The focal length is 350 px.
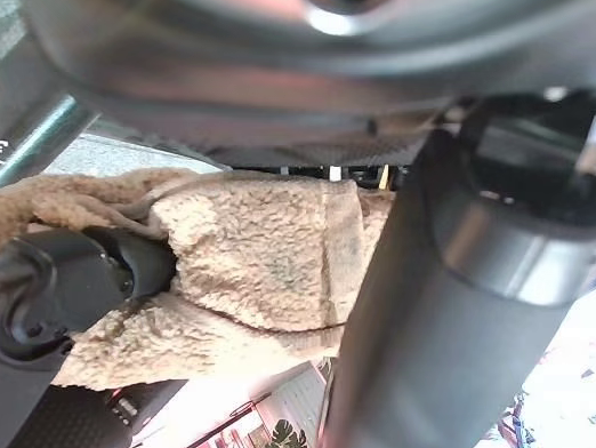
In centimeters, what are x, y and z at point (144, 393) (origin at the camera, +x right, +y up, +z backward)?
(-7.0, -7.9, -16.4)

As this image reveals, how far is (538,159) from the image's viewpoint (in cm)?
5.0

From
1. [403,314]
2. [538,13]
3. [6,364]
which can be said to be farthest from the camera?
[6,364]

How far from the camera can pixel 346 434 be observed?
0.247 ft

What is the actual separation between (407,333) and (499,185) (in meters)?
0.03

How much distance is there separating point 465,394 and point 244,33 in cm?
6.9

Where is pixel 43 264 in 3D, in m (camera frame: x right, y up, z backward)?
(-0.075, -0.013, -0.113)

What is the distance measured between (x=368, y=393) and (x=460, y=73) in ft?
0.20

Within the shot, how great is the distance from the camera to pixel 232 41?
0.152 ft

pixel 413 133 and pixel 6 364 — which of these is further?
pixel 6 364

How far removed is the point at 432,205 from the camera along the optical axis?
5.4 centimetres

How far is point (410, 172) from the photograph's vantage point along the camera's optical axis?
0.06 m

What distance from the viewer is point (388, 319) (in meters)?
0.06

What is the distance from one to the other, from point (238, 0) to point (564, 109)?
1.89 inches

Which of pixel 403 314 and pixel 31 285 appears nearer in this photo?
pixel 403 314

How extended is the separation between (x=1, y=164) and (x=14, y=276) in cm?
22.0

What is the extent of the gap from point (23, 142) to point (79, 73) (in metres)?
0.28

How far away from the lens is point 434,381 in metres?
0.06

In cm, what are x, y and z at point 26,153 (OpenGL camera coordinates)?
(-19.6, 5.0, -28.3)

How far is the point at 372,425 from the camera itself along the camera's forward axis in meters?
0.07

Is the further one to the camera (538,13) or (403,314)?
(403,314)

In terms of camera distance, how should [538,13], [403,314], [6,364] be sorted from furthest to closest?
[6,364] > [403,314] > [538,13]

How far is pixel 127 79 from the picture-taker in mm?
50
